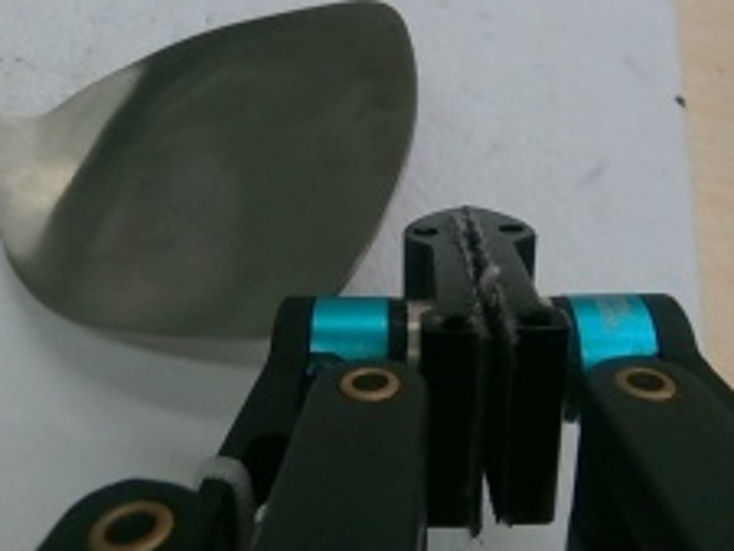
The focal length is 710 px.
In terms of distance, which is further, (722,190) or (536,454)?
(722,190)

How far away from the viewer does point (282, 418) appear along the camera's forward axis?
2.96 inches

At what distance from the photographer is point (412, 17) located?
18.2 centimetres

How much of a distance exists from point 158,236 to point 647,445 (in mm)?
103

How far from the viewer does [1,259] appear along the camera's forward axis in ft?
0.447

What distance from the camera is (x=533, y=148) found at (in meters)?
0.162

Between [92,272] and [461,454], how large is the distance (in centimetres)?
8.5

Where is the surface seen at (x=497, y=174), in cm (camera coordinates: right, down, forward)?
(2.9, -2.3, 15.7)

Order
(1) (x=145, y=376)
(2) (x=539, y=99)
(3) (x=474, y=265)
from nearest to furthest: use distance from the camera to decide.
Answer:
(3) (x=474, y=265) < (1) (x=145, y=376) < (2) (x=539, y=99)

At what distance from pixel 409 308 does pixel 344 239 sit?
47 millimetres

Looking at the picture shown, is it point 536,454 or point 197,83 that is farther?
point 197,83

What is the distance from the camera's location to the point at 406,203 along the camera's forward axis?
147mm

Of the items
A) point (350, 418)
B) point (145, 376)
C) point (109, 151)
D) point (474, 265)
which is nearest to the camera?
point (350, 418)

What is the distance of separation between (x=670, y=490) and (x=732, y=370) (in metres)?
0.116

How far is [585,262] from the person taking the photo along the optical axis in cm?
14.7

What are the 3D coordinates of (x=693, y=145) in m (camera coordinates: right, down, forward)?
(0.091, -0.036, 0.193)

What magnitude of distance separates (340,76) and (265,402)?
94 millimetres

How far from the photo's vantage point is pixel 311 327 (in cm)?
8.4

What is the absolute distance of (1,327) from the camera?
12.9cm

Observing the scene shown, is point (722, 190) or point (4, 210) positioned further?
point (722, 190)

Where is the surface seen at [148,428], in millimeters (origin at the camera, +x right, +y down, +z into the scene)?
(-37, 26, 122)

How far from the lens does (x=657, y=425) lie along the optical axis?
6.4cm

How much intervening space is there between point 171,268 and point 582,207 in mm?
87
